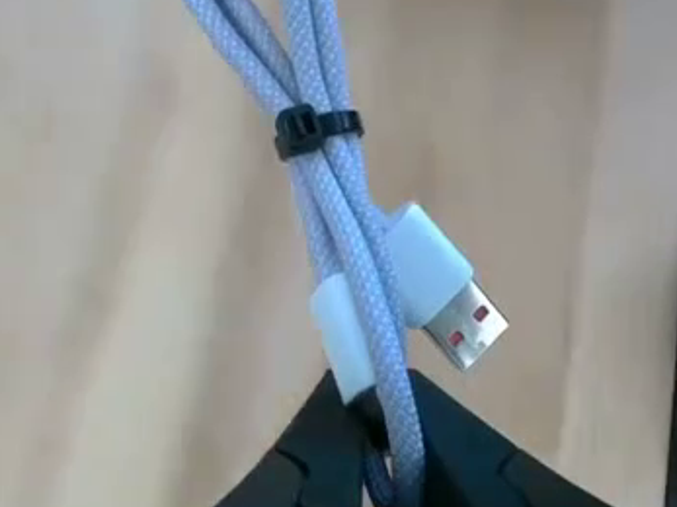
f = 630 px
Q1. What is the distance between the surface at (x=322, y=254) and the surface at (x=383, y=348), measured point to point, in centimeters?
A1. 1.7 centimeters.

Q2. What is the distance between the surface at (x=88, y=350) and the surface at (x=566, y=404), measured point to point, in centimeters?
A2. 17.9 centimeters.

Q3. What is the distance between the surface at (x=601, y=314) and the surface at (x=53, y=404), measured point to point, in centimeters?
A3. 21.0 centimeters.

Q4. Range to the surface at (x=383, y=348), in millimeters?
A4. 86 millimeters.

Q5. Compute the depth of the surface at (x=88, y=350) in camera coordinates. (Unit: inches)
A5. 8.8 inches.

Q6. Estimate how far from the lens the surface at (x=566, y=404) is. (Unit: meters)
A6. 0.242 meters.

